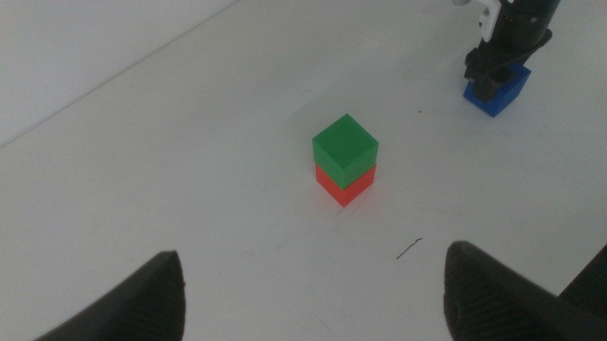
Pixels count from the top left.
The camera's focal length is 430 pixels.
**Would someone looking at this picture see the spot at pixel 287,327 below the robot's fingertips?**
yes

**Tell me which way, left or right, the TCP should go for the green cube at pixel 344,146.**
right

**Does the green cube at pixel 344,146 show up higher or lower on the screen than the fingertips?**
higher

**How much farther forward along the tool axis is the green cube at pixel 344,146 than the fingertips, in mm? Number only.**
305

